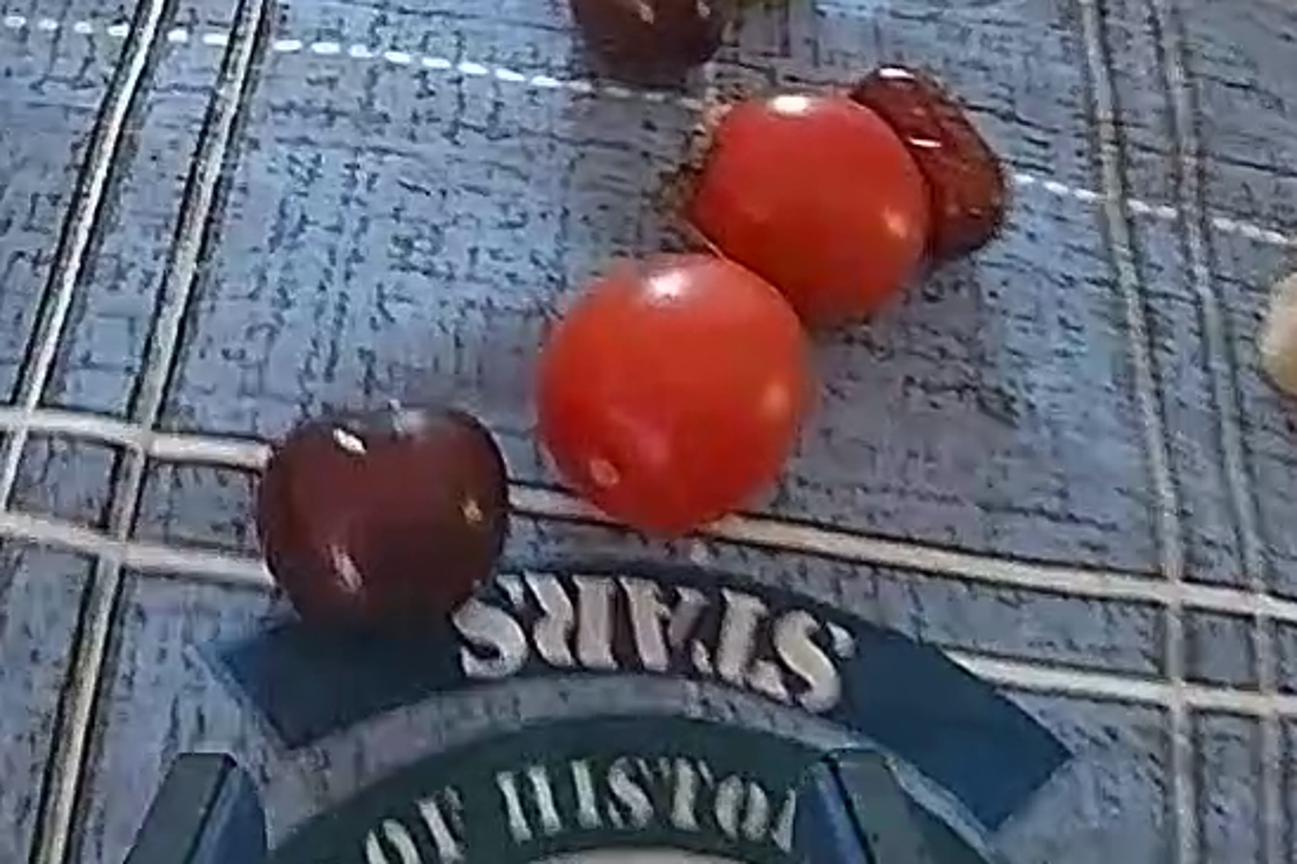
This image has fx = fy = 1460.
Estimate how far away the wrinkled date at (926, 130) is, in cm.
21.5
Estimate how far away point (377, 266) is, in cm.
20.0
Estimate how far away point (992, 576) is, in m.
0.191
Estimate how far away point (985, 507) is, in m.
0.195
